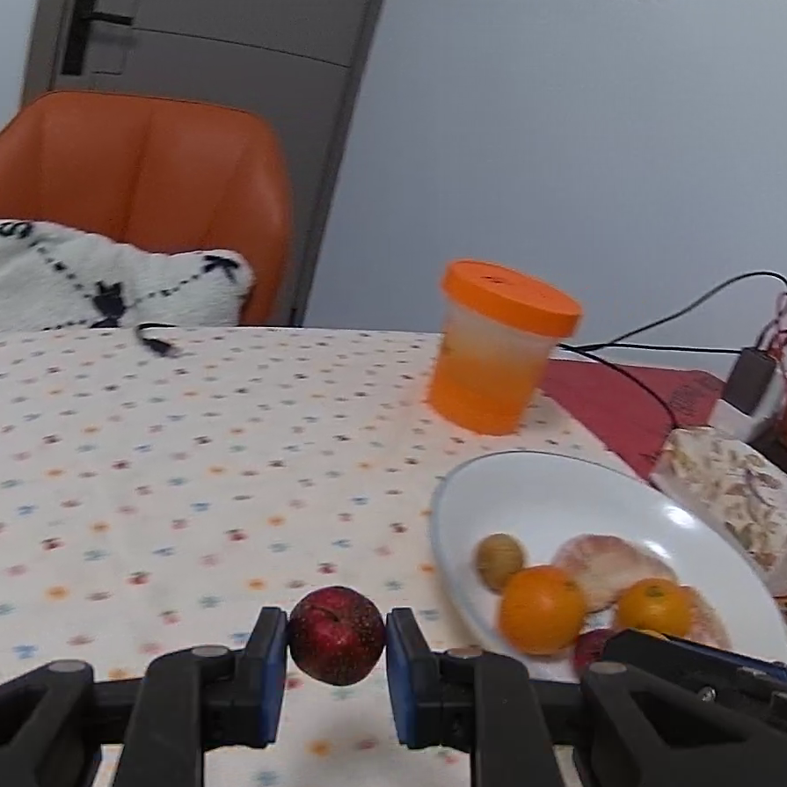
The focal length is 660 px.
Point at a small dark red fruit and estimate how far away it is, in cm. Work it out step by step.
Position in the image: (336, 636)
Edges: (317, 682), (351, 589)
Apparent size = √((351 - 317)² + (682 - 589)²) = 99 px
True size ≈ 2.4 cm
Depth = focal length × true size / apparent size = 660 × 2.4 / 99 = 16.0 cm
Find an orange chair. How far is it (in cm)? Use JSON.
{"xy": [134, 181], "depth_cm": 84.0}
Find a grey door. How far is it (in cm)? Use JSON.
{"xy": [216, 12], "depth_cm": 132.1}
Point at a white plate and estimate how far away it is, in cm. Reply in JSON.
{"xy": [557, 486], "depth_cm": 37.4}
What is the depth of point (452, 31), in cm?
126.5
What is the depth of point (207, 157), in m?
0.83
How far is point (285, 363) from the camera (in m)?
0.49
